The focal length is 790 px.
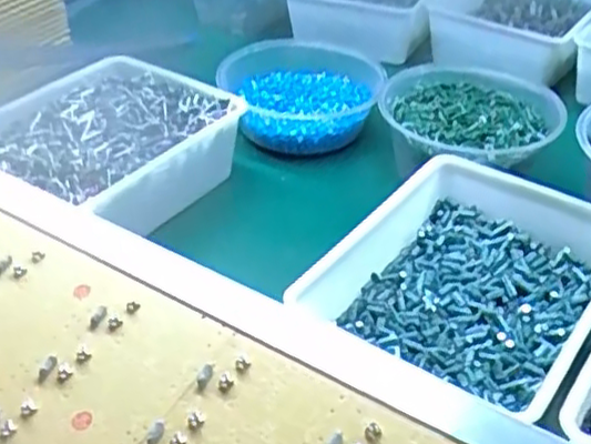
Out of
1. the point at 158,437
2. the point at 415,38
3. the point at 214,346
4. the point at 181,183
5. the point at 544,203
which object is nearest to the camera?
the point at 158,437

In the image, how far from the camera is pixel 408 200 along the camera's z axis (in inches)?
21.13

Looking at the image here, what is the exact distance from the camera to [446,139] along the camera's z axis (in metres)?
0.631

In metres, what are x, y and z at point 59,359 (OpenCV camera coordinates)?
(-0.110, 0.064, 0.368)

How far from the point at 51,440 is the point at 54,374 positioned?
33mm

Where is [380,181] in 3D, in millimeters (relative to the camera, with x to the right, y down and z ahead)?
(79, -37, 726)

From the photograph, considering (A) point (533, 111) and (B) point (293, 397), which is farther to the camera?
(A) point (533, 111)

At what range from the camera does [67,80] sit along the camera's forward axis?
0.669 metres

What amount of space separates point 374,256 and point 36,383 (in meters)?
0.233

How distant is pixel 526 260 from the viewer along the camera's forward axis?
53.0 centimetres

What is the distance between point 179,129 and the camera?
64.2 centimetres

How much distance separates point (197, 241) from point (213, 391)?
0.319m

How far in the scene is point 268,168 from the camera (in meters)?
0.695

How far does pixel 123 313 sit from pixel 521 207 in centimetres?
29.8

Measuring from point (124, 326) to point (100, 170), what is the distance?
0.685 ft

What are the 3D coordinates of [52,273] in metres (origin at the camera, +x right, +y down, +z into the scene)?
(-0.128, 0.027, 0.416)

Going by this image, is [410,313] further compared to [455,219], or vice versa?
[455,219]

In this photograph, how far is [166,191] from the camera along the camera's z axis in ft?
2.012

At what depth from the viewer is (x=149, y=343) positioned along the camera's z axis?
0.377 meters

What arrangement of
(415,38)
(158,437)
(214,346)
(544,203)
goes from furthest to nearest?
(415,38), (544,203), (214,346), (158,437)

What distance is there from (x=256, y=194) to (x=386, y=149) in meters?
0.125

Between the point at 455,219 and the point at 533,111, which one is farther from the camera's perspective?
the point at 533,111

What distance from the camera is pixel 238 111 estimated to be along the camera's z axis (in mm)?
644
